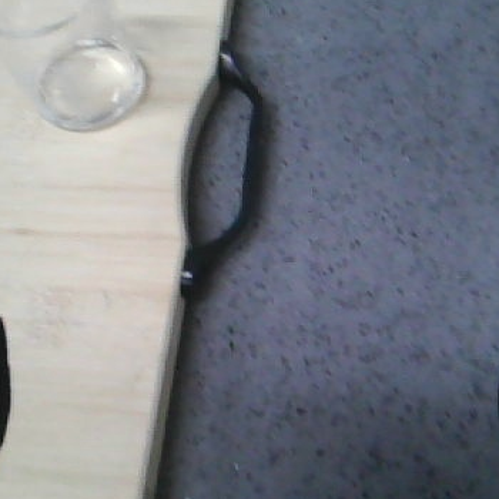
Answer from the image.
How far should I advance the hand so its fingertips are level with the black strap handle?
about 11.8 cm

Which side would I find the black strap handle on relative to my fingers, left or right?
left

